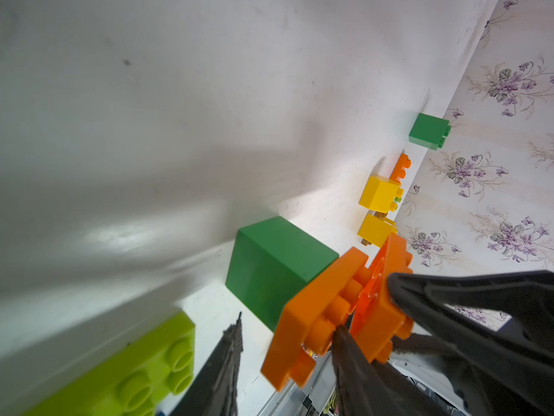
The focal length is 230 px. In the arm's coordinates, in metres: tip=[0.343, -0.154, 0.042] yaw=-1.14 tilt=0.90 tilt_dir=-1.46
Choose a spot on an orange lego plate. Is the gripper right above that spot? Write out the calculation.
Orange lego plate: pixel (304, 316)
Going straight down, the gripper lands at: (262, 313)
Gap right in the image ≈ 0.000 m
Gap up in the image ≈ 0.028 m
Image right, in the arm's axes = (cos(yaw), sin(yaw)) = (cos(-1.14), sin(-1.14)) = (0.418, -0.909)
Image up, in the arm's axes = (-sin(yaw), cos(yaw)) = (0.909, 0.418)
Move = gap right × image right + gap up × image up = 0.000 × (0.418, -0.909) + 0.028 × (0.909, 0.418) = (0.025, 0.012) m
Goal = tip + move = (0.343, -0.154) + (0.025, 0.012) = (0.368, -0.142) m
Length of the move = √(0.025² + 0.012²) = 0.028 m
Lined up (within 0.02 m)? 0.028 ≥ 0.02, so no
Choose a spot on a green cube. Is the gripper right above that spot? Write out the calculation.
Green cube: pixel (274, 266)
Going straight down, the gripper lands at: (262, 313)
Gap right in the image ≈ 0.011 m
Gap up in the image ≈ 0.020 m
Image right, in the arm's axes = (cos(yaw), sin(yaw)) = (cos(-1.14), sin(-1.14)) = (0.418, -0.909)
Image up, in the arm's axes = (-sin(yaw), cos(yaw)) = (0.909, 0.418)
Move = gap right × image right + gap up × image up = 0.011 × (0.418, -0.909) + 0.020 × (0.909, 0.418) = (0.023, -0.002) m
Goal = tip + move = (0.343, -0.154) + (0.023, -0.002) = (0.366, -0.156) m
Length of the move = √(0.023² + (-0.002)²) = 0.023 m
Lined up (within 0.02 m)? 0.023 ≥ 0.02, so no
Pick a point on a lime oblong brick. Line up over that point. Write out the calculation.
Lime oblong brick: pixel (131, 375)
Going straight down, the gripper lands at: (262, 313)
Gap right in the image ≈ -0.046 m
Gap up in the image ≈ 0.011 m, after correcting for the viewing angle (in raw pixels, the point is below the landing spot)
Image right, in the arm's axes = (cos(yaw), sin(yaw)) = (cos(-1.14), sin(-1.14)) = (0.418, -0.909)
Image up, in the arm's axes = (-sin(yaw), cos(yaw)) = (0.909, 0.418)
Move = gap right × image right + gap up × image up = -0.046 × (0.418, -0.909) + 0.011 × (0.909, 0.418) = (-0.009, 0.046) m
Goal = tip + move = (0.343, -0.154) + (-0.009, 0.046) = (0.334, -0.108) m
Length of the move = √((-0.009)² + 0.046²) = 0.047 m
Lined up before moving (within 0.02 m)? 0.047 ≥ 0.02, so no
